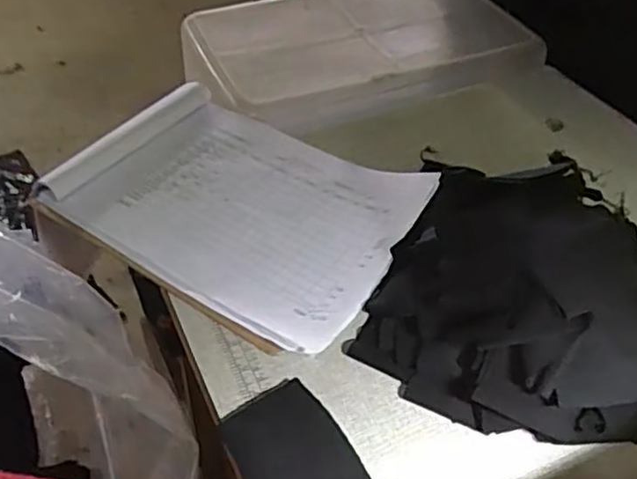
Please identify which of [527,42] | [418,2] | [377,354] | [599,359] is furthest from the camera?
[418,2]

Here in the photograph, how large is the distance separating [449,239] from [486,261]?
44 mm

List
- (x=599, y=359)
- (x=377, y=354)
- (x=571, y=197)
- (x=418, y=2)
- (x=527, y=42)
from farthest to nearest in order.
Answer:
1. (x=418, y=2)
2. (x=527, y=42)
3. (x=377, y=354)
4. (x=571, y=197)
5. (x=599, y=359)

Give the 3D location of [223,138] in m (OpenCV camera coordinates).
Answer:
(-0.102, -0.109, 0.699)

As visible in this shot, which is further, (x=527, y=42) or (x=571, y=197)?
(x=527, y=42)

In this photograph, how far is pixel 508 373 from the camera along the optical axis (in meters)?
0.434

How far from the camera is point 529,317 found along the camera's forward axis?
0.405 meters

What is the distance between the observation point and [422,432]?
0.455 meters

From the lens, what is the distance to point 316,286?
54.4 centimetres

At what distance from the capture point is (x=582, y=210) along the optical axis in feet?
1.410

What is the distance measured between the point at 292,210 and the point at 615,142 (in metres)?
0.352

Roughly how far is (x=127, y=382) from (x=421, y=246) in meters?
0.255

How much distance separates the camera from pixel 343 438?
450 millimetres

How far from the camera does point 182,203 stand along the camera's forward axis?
2.086 feet

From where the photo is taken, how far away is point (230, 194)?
2.103 feet

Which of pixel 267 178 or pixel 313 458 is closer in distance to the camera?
pixel 313 458

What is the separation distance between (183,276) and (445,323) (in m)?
0.231

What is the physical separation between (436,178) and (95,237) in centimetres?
32.0

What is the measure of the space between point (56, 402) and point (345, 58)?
538 millimetres

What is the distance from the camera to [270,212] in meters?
0.620

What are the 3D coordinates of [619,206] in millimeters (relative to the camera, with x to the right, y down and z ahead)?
(213, -23, 455)

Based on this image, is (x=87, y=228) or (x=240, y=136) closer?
(x=87, y=228)

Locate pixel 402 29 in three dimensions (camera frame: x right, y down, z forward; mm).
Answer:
(111, -278, 855)
